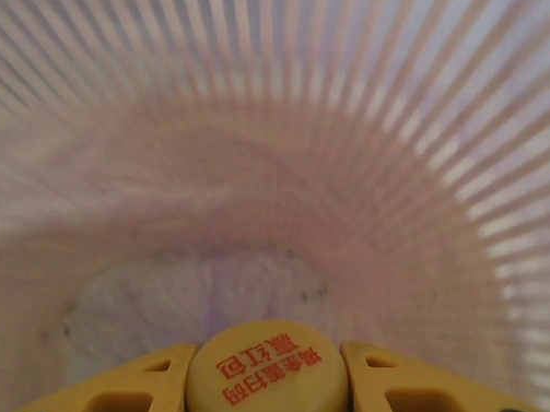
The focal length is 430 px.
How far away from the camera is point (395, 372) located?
7.6 cm

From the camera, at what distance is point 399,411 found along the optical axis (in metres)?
0.072

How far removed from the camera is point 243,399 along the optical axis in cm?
7.3

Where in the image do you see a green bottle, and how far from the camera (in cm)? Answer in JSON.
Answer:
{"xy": [268, 395], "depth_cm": 7.4}

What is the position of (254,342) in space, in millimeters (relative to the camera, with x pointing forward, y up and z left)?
(85, -27, 4)

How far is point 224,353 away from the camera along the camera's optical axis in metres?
0.082

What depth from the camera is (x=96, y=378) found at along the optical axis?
74 mm

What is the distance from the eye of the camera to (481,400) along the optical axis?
0.220ft

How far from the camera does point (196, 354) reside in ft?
0.270

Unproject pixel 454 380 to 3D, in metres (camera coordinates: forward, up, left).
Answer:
(0.073, -0.030, -0.031)

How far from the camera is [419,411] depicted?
2.87 inches
